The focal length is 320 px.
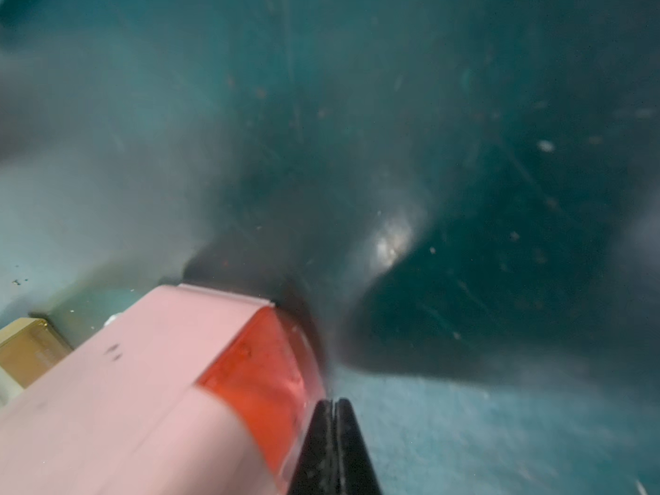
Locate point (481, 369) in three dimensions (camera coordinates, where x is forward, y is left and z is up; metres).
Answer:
(0.082, -0.039, -0.029)

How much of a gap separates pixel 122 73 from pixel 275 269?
0.214 ft

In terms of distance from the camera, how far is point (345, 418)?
0.279 ft

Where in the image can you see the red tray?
[258,378]

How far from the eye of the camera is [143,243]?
0.401 feet

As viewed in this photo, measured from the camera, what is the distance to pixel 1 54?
0.101 metres

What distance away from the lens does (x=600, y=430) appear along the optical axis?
0.251 feet

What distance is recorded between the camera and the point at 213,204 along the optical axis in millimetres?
94

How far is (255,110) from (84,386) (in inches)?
3.36

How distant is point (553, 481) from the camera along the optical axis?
0.092 meters

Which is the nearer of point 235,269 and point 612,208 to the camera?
point 612,208

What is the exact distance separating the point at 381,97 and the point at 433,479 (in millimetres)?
124

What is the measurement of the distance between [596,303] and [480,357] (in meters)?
0.027

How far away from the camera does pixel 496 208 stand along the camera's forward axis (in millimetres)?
61

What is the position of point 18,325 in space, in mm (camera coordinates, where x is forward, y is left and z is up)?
(233, 236, -55)

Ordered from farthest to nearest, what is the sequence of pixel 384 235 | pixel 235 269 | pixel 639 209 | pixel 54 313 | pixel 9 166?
pixel 54 313
pixel 9 166
pixel 235 269
pixel 384 235
pixel 639 209

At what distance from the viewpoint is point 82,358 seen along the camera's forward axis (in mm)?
97

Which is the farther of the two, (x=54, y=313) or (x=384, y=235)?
(x=54, y=313)
